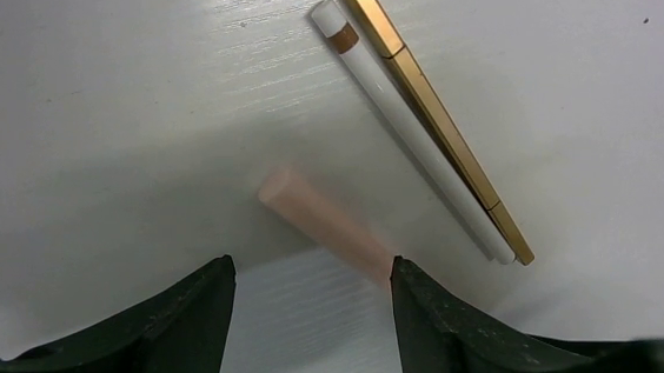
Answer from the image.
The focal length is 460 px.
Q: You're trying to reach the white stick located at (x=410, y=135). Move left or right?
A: right
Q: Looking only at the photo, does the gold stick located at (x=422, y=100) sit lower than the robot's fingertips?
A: no
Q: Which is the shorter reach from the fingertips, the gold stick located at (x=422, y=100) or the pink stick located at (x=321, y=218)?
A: pink stick
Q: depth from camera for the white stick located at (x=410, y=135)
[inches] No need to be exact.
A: 6
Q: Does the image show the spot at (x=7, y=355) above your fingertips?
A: no
